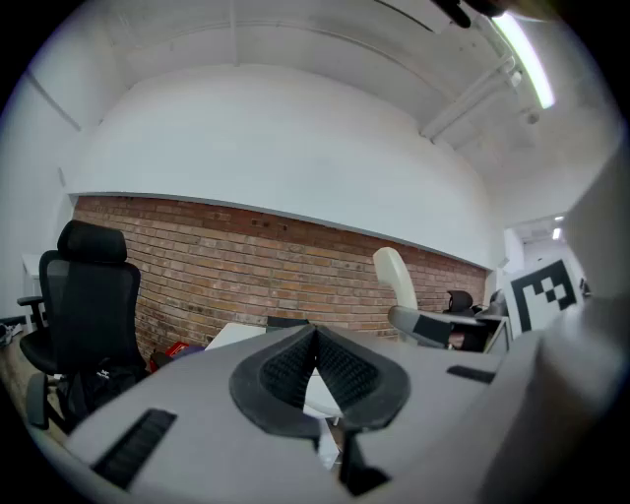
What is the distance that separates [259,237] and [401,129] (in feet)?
5.676

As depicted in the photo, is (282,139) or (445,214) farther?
(445,214)

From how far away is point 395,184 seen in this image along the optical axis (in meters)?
0.995

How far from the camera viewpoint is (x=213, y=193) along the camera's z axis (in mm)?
703

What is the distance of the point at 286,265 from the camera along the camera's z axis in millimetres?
903

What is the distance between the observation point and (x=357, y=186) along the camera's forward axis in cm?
90.8

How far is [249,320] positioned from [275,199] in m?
0.730

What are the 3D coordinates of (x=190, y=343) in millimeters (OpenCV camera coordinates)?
(-806, 588, 700)

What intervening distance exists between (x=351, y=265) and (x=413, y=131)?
169.7 cm

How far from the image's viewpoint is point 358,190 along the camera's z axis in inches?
35.67

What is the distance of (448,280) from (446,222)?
62.0 cm

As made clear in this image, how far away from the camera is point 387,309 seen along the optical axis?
103.7 centimetres

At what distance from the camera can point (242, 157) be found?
2.475 ft

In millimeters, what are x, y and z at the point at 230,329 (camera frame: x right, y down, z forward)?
(-462, 422, 695)

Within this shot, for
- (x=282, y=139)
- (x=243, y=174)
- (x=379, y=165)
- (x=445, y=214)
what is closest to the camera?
(x=243, y=174)

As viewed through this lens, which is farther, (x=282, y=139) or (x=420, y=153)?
(x=420, y=153)

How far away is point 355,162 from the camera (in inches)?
36.57

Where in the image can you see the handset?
[398,278]
